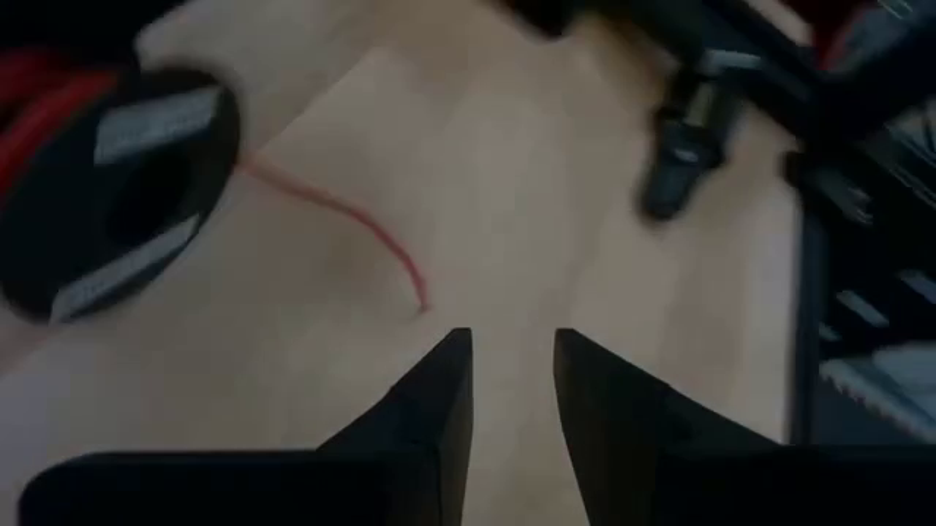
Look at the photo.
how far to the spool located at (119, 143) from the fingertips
9.4 cm
